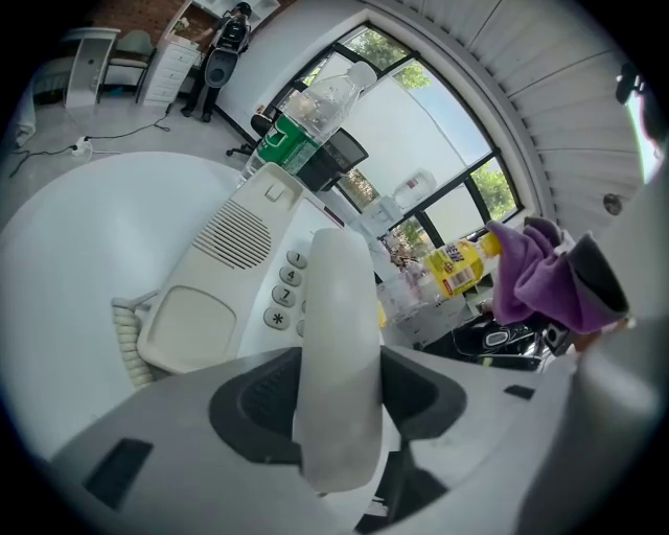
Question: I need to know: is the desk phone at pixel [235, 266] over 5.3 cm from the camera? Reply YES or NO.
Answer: YES

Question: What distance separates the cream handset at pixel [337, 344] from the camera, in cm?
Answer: 9.0 cm

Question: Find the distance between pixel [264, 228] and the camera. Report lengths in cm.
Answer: 12.6 cm

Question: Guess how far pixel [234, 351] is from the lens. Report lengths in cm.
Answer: 8.3 cm

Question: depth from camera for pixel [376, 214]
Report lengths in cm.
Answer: 165.3 cm

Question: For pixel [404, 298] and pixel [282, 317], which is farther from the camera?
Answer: Pixel [404, 298]

